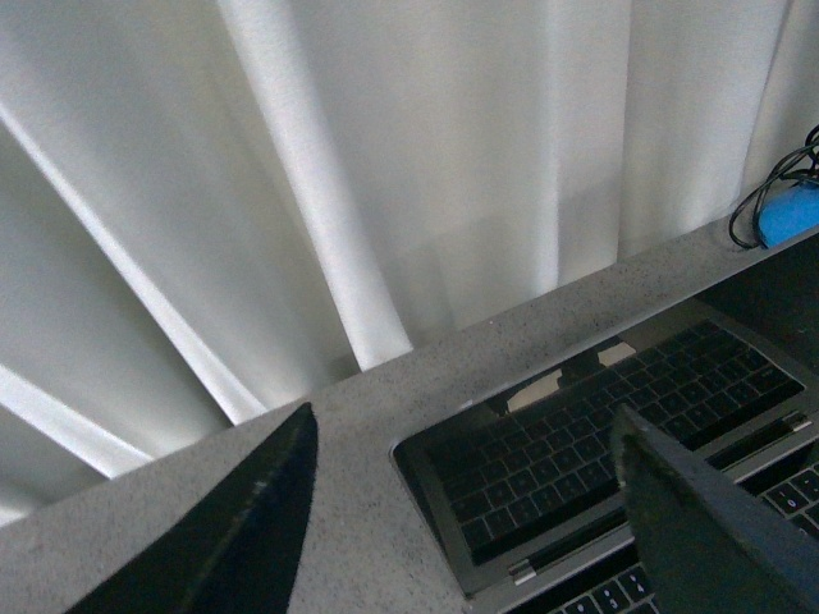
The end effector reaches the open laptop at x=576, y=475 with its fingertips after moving 11.2 centimetres right, 21.3 centimetres down and 18.2 centimetres forward.
